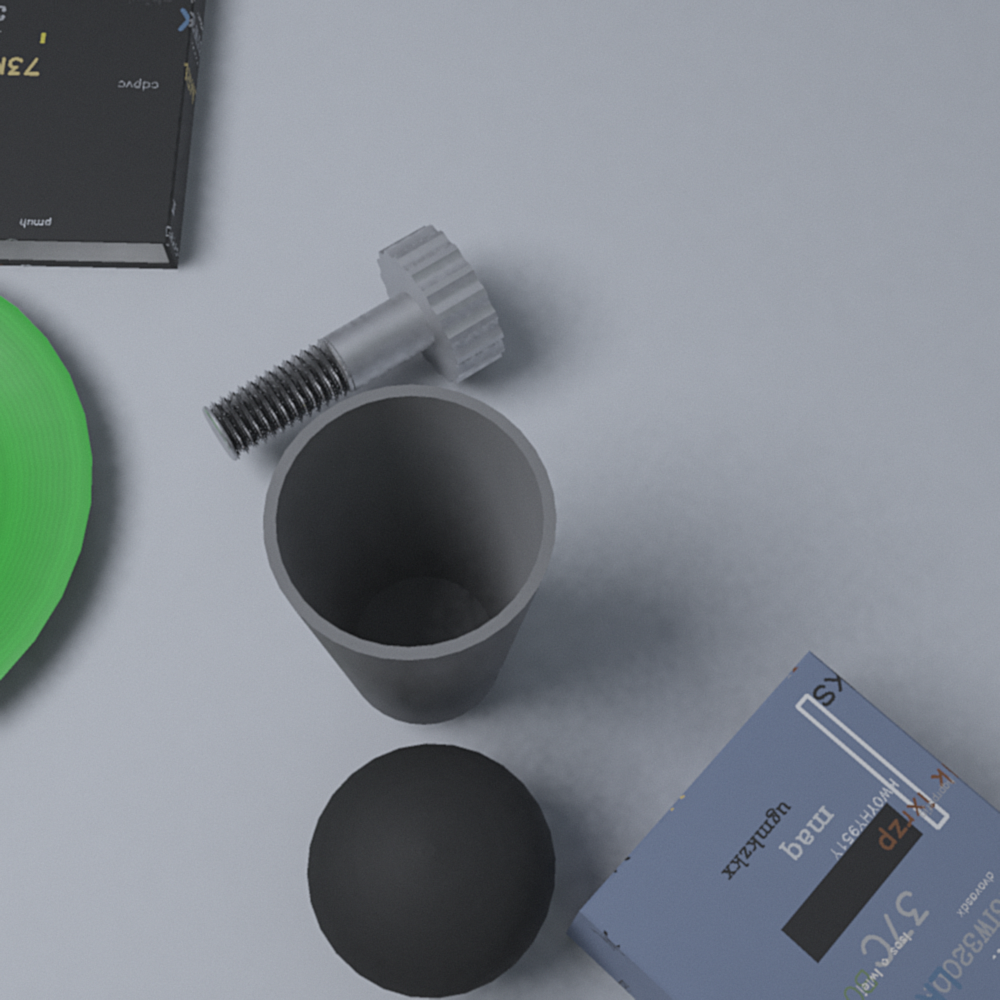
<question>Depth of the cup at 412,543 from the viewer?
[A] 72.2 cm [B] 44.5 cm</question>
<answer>B</answer>
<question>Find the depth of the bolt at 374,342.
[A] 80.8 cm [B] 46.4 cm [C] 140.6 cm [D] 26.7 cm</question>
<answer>B</answer>
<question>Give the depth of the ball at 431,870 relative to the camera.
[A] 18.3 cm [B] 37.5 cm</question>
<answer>B</answer>
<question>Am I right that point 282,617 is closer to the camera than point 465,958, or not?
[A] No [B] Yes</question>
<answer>A</answer>
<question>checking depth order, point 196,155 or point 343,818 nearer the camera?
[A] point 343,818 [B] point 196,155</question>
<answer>A</answer>
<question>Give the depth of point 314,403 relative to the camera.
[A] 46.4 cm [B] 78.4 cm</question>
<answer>A</answer>
